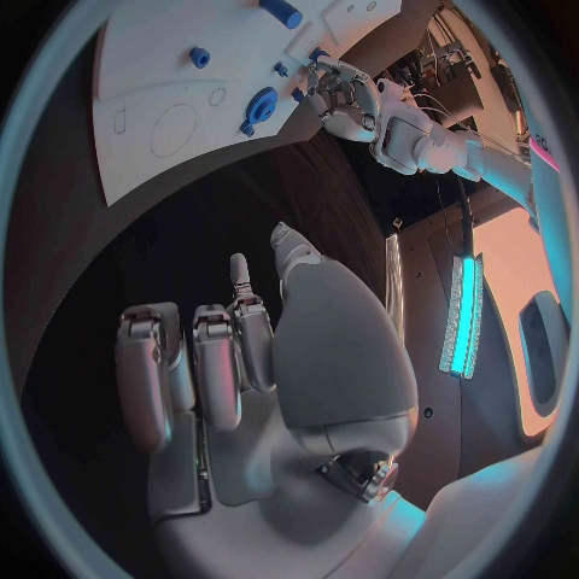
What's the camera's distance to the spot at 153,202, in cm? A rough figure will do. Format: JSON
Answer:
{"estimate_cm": 21}
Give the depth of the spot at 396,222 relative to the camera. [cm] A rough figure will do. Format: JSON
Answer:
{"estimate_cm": 257}
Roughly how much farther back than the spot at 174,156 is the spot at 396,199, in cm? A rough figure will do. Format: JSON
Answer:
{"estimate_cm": 219}
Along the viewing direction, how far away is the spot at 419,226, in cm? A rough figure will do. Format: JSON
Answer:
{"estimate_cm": 226}
